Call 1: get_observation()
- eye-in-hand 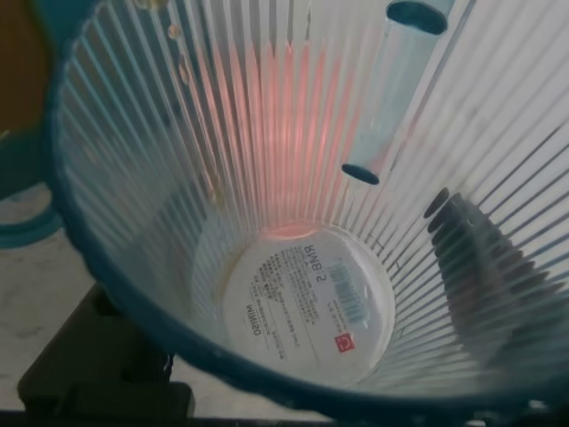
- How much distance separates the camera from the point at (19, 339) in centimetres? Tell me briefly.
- Maybe 21.8 cm.
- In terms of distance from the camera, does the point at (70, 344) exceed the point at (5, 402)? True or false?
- false
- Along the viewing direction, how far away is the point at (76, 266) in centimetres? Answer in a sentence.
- It's roughly 24.5 cm from the lens.
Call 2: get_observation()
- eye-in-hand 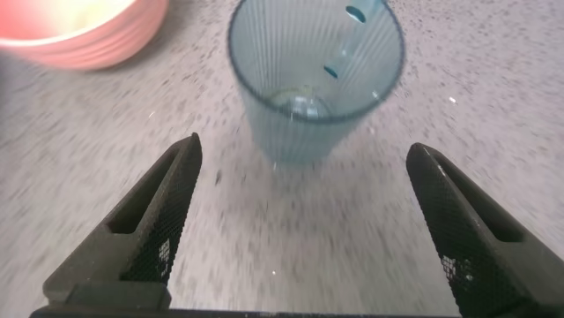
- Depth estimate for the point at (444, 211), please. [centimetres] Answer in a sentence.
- The camera is 9.7 cm from the point at (444, 211).
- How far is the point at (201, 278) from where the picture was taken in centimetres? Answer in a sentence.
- The depth is 20.2 cm.
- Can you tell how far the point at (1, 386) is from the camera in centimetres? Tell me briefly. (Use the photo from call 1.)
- 21.2 cm, roughly.
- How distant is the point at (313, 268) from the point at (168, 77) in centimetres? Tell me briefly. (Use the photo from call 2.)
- roughly 19.4 cm
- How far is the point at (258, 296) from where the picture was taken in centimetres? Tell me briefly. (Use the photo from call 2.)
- About 20.1 cm.
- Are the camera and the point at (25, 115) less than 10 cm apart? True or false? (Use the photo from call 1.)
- false
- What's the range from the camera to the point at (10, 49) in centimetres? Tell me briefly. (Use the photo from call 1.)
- Close to 20.9 cm.
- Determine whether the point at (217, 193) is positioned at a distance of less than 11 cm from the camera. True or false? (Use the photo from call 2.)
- false
